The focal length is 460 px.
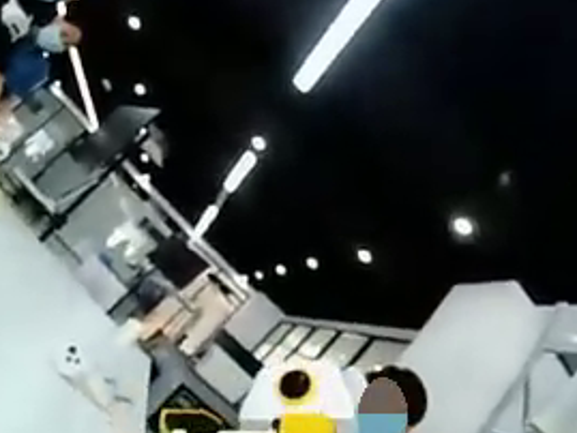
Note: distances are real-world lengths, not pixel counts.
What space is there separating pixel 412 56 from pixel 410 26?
0.659ft

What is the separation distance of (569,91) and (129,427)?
2.38 meters

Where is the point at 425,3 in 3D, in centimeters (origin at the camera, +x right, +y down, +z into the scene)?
(76.5, -117.3, 222.3)

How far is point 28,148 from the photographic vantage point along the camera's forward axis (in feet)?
17.75

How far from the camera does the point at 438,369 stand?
104.89 inches

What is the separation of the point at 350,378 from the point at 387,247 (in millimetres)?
3951

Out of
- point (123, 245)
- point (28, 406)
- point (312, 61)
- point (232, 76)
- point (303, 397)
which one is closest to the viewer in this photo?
point (303, 397)

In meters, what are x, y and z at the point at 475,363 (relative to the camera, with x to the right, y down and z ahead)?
(1.132, 0.869, 2.465)

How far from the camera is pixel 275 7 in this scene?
304.1 cm

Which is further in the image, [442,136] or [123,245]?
[123,245]

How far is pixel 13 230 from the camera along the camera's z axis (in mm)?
1334

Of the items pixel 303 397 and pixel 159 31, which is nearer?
pixel 303 397

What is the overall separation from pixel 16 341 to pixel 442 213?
3.20 m

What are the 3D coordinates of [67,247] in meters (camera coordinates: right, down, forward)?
(-2.615, 0.357, 4.927)

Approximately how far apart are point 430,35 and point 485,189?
1.11 m

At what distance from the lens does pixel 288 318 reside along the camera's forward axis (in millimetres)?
6140

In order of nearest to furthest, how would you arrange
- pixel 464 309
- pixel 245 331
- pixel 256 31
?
pixel 464 309
pixel 256 31
pixel 245 331

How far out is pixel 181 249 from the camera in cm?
413.9

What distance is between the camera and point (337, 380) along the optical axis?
293 mm

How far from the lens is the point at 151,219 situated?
210.33 inches

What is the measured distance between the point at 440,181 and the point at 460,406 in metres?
1.58

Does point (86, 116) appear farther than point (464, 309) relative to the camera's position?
Yes

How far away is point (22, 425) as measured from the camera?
38.4 centimetres
